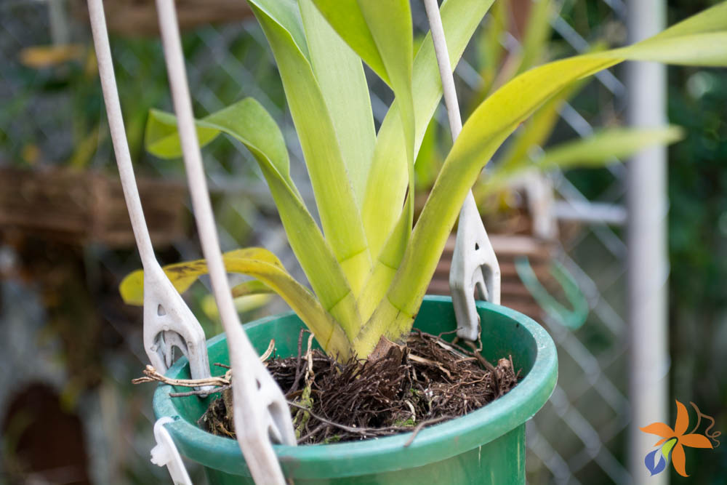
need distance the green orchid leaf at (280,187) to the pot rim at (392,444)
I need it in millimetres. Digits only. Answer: 119
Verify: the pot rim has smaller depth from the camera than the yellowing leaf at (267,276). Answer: Yes
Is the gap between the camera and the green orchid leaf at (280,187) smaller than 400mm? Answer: Yes
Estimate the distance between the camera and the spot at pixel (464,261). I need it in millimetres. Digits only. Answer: 327
